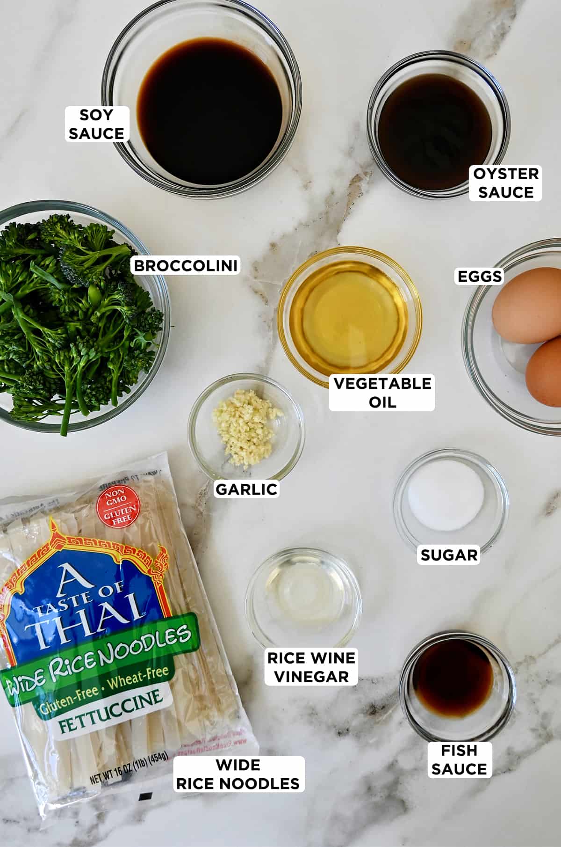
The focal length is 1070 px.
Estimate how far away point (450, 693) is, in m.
0.671
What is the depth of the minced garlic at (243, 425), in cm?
66.3
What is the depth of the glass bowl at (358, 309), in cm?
66.3
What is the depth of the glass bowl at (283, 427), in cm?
67.2
